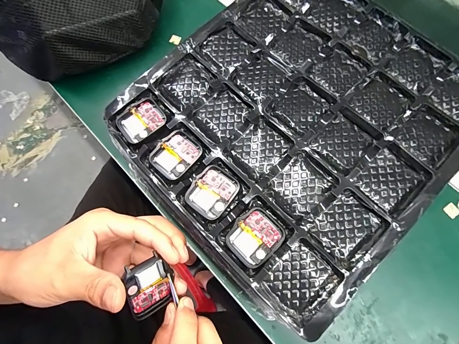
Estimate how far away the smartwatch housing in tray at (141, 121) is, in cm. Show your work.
Opposite edges: (122, 133), (159, 107)
Actual size ≈ 4.5 cm
Apparent size = √((159 - 122)² + (133 - 107)²) = 45 px
Focal length ≈ 260 px
Depth = focal length × actual size / apparent size = 260 × 4.5 / 45 = 26.0 cm
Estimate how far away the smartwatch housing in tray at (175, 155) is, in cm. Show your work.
Opposite edges: (191, 139), (159, 171)
Actual size ≈ 4.3 cm
Apparent size = √((191 - 159)² + (171 - 139)²) = 45 px
Depth = focal length × actual size / apparent size = 260 × 4.3 / 45 = 24.8 cm
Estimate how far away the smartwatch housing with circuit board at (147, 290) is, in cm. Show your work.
Opposite edges: (126, 297), (173, 272)
Actual size ≈ 4.2 cm
Apparent size = √((173 - 126)² + (297 - 272)²) = 53 px
Depth = focal length × actual size / apparent size = 260 × 4.2 / 53 = 20.6 cm
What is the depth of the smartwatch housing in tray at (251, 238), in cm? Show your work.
Opposite edges: (274, 221), (238, 257)
Actual size ≈ 4.3 cm
Apparent size = √((274 - 238)² + (257 - 221)²) = 51 px
Depth = focal length × actual size / apparent size = 260 × 4.3 / 51 = 21.9 cm
